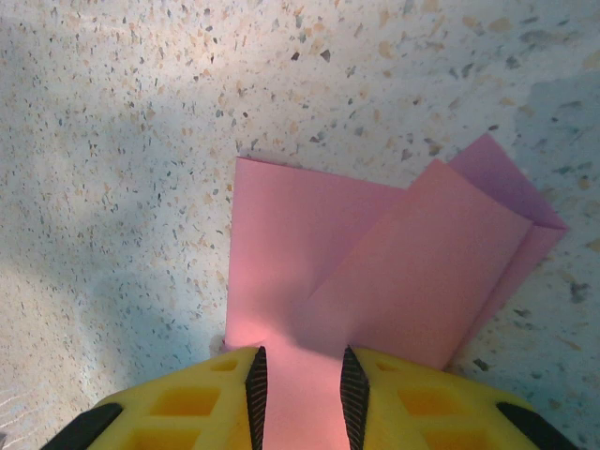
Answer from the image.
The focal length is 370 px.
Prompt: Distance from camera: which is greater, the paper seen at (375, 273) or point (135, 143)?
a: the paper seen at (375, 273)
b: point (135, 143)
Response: b

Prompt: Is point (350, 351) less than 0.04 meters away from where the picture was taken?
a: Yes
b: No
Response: b

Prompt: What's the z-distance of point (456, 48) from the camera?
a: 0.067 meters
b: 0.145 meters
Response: a

